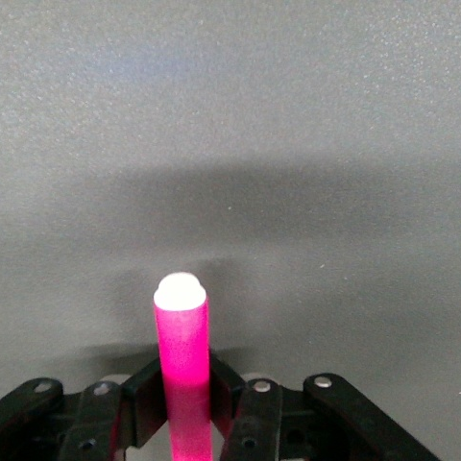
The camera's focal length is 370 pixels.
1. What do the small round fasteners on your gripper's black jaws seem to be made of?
Shiny, silvery metal
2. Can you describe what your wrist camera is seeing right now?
I see a plain grey surface with a slight speckle and some soft, dark shadows across it. At the bottom, the black jaws of my gripper are around an upright, bright pink cylinder with a glowing white rounded tip, which looks like a marker or highlighter.
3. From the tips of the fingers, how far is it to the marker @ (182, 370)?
5.6 cm
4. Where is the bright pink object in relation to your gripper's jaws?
The pink object is between the two black jaws of the gripper.
